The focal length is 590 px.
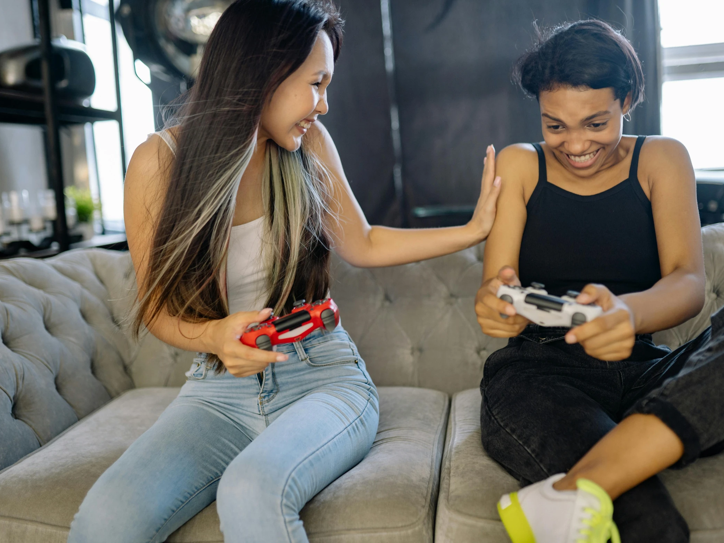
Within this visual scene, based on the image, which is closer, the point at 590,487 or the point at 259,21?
the point at 590,487

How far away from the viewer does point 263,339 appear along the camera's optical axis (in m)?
0.91

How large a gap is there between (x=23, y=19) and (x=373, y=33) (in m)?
1.67

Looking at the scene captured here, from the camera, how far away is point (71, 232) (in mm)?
2365

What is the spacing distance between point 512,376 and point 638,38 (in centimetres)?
147

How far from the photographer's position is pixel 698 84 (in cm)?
218

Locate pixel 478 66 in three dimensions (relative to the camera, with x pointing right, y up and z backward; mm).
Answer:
(464, 817, -2354)

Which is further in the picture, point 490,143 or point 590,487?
point 490,143

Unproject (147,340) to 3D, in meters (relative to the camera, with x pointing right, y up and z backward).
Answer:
(-0.57, -0.19, -1.59)

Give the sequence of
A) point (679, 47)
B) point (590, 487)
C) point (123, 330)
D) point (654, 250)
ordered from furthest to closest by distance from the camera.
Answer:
point (679, 47), point (123, 330), point (654, 250), point (590, 487)

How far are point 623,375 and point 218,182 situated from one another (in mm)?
782

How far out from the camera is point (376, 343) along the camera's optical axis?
155cm

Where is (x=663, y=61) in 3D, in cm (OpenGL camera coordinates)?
(110, 76, -215)

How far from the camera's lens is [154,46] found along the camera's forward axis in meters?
1.94

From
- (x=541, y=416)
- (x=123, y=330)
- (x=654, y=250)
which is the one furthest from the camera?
(x=123, y=330)

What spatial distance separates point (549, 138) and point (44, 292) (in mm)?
1230

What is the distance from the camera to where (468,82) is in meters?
2.38

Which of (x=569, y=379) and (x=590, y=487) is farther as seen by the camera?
(x=569, y=379)

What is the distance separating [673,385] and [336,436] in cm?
50

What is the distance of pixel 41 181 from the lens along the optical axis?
114 inches

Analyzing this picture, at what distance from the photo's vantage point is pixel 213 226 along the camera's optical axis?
3.42ft

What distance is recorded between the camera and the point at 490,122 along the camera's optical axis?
7.80ft

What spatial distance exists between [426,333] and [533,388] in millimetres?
565
